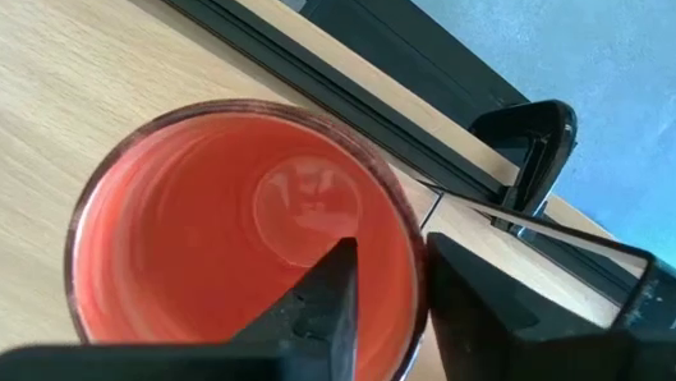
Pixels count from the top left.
**Question:** Work out how far the point at <638, 238> is from the camera's viewpoint.
A: 1.196 m B: 0.598 m
**Answer:** A

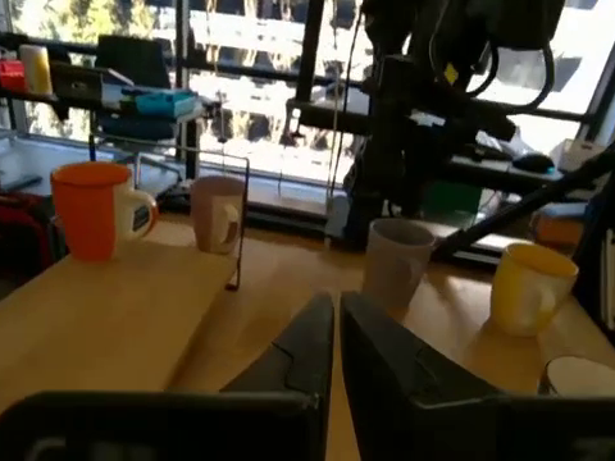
**Question:** Work out how far the point at <569, 131> is from the camera's viewpoint.
A: 3.202 m B: 5.472 m
**Answer:** A

